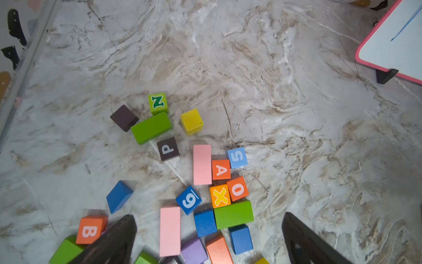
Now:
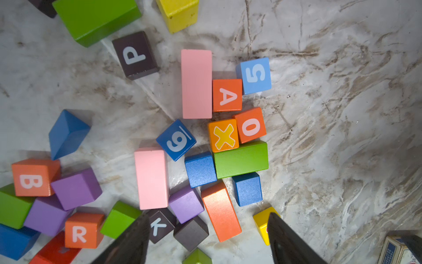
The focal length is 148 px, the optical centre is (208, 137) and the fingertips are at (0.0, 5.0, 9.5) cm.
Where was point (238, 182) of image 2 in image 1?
[232, 233]
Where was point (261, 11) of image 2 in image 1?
[237, 122]
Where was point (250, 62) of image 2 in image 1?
[233, 150]
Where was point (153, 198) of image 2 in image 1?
[169, 246]
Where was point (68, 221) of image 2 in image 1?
out of view
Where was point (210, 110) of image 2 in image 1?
[211, 179]
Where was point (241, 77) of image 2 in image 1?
[229, 158]
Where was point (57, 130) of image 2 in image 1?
[113, 194]
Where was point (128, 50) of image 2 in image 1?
[165, 146]
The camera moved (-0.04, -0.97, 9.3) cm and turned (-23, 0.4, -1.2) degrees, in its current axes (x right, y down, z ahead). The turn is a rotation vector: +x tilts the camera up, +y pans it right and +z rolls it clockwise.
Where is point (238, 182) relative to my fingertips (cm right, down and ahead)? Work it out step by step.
In image 1: (232, 233)
Lens distortion: small, but non-square pixels can throw off triangulation
Depth: about 16.5 cm
Right of the camera: about 3.3 cm
Down from the camera: about 4.7 cm
Offset = (right, down, depth) - fingertips = (3.3, 4.7, 16.5) - (0.0, 5.0, 9.5) = (3.3, -0.3, 7.0) cm
Between the fingers? no
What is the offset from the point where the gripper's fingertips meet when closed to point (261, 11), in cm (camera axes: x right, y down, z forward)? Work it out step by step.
In image 1: (237, 122)
Lens distortion: small, but non-square pixels can throw off triangulation
Depth: about 15.3 cm
Right of the camera: about 5.5 cm
Down from the camera: about -12.2 cm
Offset = (right, down, depth) - fingertips = (5.5, -12.2, 15.3) - (0.0, 5.0, 9.5) = (5.5, -17.2, 5.8) cm
Between the fingers? no
